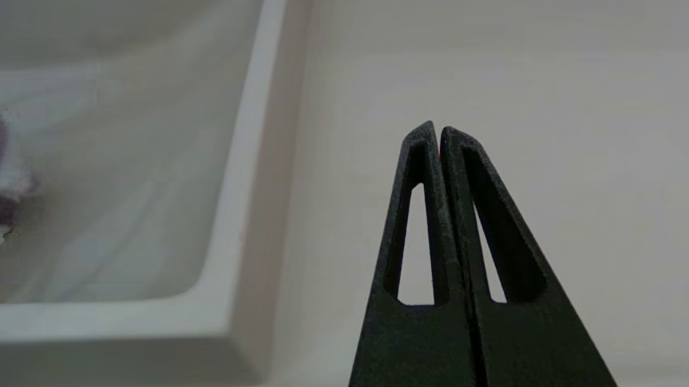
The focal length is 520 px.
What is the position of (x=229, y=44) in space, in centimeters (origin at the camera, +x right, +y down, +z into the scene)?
(-8.9, -11.7, 40.5)

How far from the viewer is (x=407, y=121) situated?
0.328m

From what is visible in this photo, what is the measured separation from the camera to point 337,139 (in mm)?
326

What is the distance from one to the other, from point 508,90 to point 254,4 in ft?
0.683

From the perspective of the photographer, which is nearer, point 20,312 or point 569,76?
point 20,312

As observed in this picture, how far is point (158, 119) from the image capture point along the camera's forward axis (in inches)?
16.07

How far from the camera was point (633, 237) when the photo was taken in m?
0.264

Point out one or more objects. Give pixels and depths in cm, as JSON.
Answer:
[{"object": "counter", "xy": [611, 155], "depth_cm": 29.4}, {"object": "basin", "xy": [132, 75], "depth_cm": 44.4}]

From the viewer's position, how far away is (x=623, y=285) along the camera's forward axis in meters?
0.249

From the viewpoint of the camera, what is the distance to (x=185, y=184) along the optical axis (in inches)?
14.08

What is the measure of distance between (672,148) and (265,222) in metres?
0.247

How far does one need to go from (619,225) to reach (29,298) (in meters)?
0.354

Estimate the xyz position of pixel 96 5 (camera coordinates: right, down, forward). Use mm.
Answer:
(-203, -156, 435)

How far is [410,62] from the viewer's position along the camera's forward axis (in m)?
0.358

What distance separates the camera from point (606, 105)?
31.7 cm

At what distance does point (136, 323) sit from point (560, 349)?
0.612 ft

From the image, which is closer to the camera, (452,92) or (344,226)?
(344,226)

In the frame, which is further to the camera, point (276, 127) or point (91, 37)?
point (91, 37)
